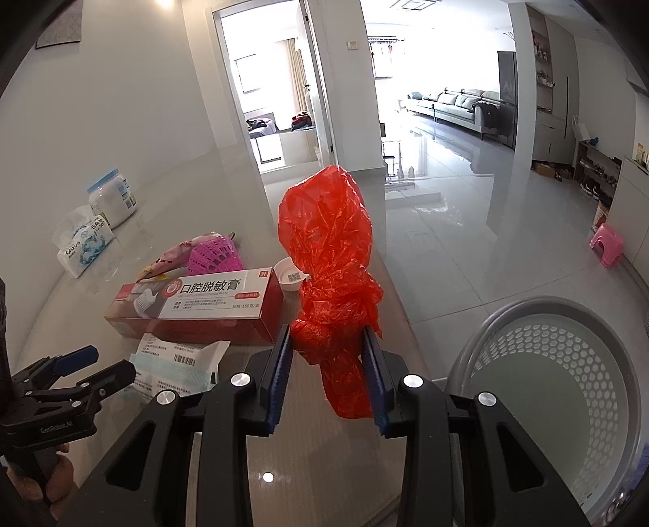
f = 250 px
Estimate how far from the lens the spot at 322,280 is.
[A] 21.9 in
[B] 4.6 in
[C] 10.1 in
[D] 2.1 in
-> B
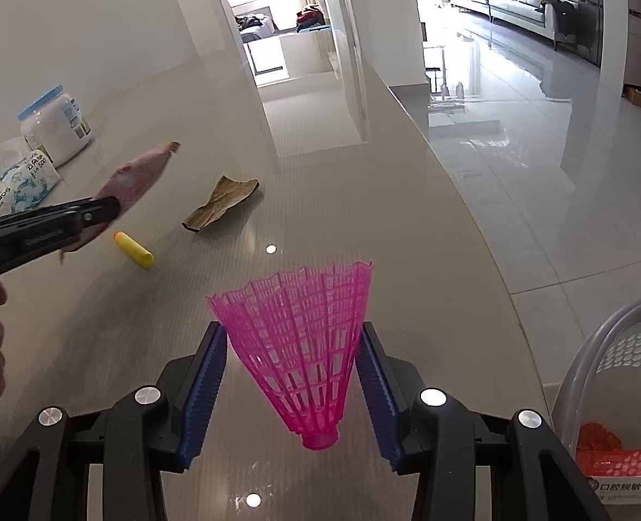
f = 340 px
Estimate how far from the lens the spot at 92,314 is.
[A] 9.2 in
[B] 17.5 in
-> A
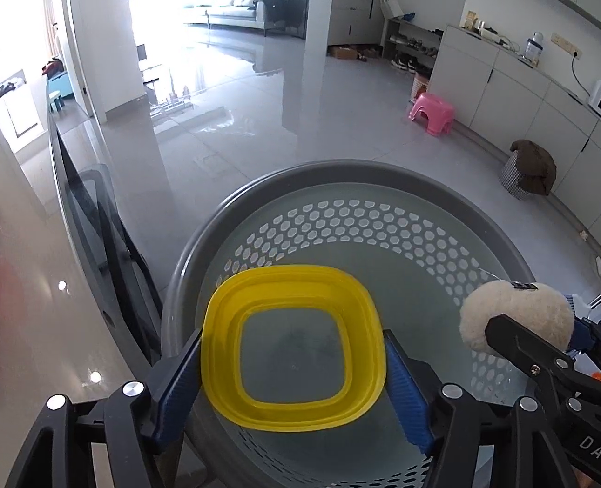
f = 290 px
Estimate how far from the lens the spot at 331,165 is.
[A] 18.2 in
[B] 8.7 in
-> B
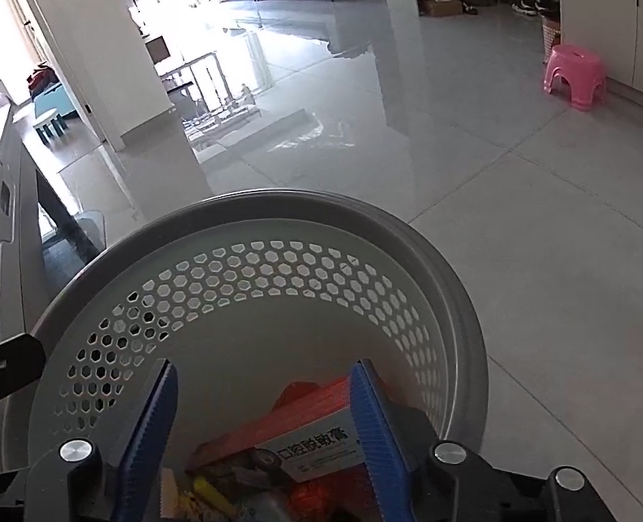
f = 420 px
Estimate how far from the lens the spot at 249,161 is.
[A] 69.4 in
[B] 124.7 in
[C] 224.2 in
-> A
